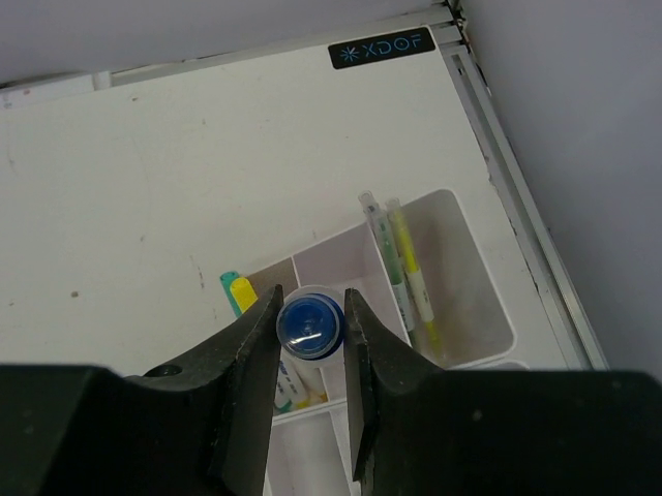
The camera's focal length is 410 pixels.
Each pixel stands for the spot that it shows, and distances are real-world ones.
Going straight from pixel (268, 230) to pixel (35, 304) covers 21 cm.
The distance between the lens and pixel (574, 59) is 32 cm.
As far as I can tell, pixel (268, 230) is 36 cm from the camera.
